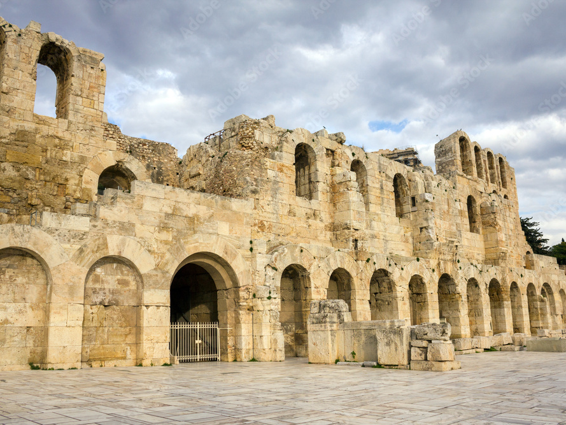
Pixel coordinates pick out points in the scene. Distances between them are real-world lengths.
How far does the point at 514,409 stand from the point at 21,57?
1479 cm

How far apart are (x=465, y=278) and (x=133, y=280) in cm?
1585

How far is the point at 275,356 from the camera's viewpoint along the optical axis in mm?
14570

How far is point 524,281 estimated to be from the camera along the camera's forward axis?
27901 mm

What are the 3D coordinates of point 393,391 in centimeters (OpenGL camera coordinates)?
(173, -281, -781)

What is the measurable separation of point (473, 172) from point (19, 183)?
23.8 metres

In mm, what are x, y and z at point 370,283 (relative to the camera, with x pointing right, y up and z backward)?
(3468, -2810, -19788)

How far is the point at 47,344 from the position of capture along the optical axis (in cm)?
1111

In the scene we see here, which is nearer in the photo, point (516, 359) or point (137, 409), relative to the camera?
point (137, 409)

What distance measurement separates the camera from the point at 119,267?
12.9 meters

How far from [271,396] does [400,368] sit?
5125 millimetres

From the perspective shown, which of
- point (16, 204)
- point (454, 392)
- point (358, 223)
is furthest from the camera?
point (358, 223)

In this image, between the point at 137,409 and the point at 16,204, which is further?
the point at 16,204

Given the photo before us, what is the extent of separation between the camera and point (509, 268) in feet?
87.1

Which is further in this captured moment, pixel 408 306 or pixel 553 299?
pixel 553 299

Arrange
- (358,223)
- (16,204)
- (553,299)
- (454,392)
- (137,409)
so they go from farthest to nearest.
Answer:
(553,299), (358,223), (16,204), (454,392), (137,409)

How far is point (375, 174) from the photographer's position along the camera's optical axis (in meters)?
21.8

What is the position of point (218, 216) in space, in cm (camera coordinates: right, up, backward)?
(-194, -13, -1500)

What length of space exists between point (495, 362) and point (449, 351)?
2.87 meters

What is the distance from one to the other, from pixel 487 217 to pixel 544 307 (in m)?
6.65

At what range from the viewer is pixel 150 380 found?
9245mm

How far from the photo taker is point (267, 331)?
48.1ft

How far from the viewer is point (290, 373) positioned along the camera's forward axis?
35.3 feet
